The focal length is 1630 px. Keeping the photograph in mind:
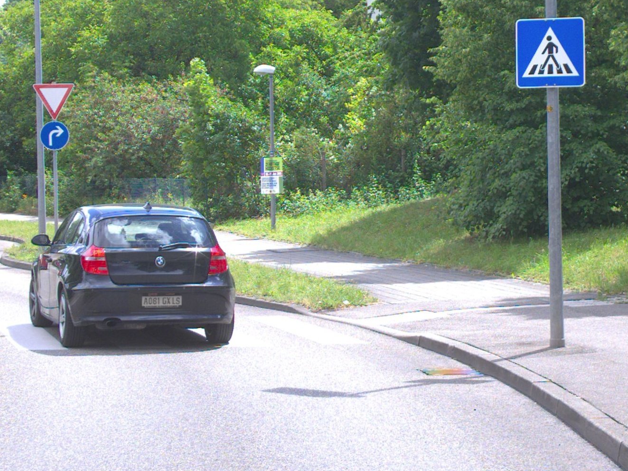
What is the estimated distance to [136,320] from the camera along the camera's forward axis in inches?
600

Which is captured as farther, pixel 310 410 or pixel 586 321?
pixel 586 321

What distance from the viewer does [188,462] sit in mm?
9255

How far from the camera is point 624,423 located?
33.3ft

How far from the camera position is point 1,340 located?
1704 cm

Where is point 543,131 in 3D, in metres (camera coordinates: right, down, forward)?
(3.74, -1.68, 26.42)

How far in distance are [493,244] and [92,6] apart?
3633 cm

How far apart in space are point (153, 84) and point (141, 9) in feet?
9.07

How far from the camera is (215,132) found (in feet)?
143

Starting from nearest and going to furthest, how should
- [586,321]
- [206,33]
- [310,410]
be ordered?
[310,410], [586,321], [206,33]

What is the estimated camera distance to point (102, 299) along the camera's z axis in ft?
50.1

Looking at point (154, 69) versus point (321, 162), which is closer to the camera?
point (321, 162)

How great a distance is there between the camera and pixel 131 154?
51.4 metres

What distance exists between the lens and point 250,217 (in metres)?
43.8

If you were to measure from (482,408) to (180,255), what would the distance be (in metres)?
4.50

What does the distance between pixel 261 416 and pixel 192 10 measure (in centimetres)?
4986

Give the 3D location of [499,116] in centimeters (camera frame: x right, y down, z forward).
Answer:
(314, -201, 2748)

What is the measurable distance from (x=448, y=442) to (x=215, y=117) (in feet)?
111

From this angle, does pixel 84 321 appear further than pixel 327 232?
No

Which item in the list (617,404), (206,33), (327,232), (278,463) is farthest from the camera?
(206,33)

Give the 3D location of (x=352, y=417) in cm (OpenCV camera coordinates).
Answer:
(27, 125, 1130)

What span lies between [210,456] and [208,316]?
5.83 metres

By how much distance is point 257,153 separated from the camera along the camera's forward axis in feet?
144
